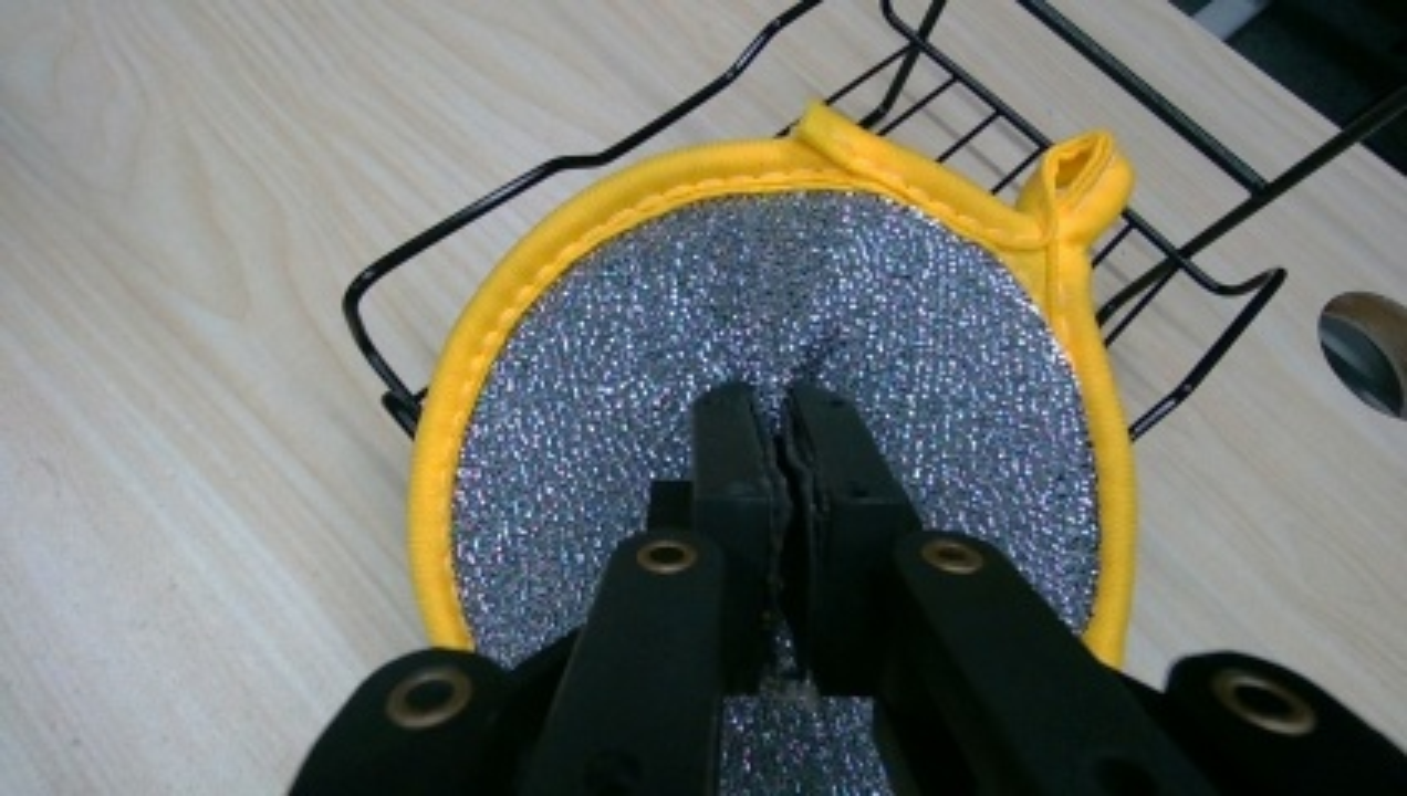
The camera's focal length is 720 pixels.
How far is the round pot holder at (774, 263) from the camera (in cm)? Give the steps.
True span ≈ 11.7 cm
Opposite edges: (433, 384), (1113, 384)
Span in pixels = 1113 − 433 = 680 px
Distance from the camera = focal length × true span ÷ span in pixels = 720 × 11.7 ÷ 680 = 12.4 cm
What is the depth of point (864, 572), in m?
0.077
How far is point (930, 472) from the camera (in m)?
0.117
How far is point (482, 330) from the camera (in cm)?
12.0
